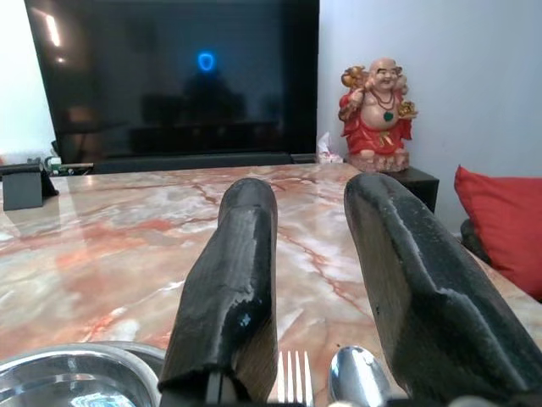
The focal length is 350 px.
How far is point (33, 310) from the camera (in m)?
0.334
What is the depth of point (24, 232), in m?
0.528
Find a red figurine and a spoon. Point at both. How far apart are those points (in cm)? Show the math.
Red figurine: pixel (375, 117), depth ≈ 140.3 cm
Spoon: pixel (356, 376), depth ≈ 22.5 cm
Difference across the image ≈ 58.6 cm
Depth difference = 140.3 - 22.5 = 117.8 cm
Straight-line distance = √(difference across the image² + depth difference²) = √(58.6² + 117.8²) = 131.6 cm
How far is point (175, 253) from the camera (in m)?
0.439
